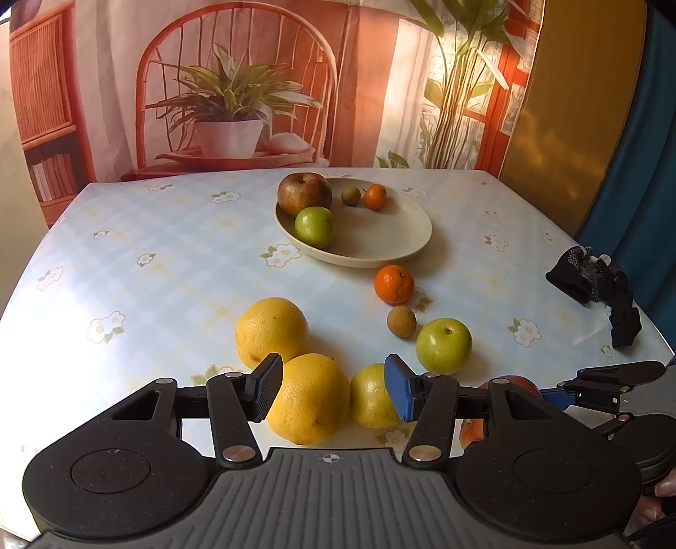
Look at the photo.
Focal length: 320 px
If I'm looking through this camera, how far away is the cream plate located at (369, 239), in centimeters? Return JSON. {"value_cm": 38.2}
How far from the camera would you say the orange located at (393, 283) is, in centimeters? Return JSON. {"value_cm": 29.3}
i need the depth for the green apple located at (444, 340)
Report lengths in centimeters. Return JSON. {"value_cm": 23.4}
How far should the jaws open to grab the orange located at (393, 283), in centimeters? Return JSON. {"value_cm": 4.0}
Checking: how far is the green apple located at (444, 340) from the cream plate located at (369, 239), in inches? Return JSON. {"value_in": 7.2}
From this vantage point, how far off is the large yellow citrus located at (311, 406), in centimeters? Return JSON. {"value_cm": 17.3}
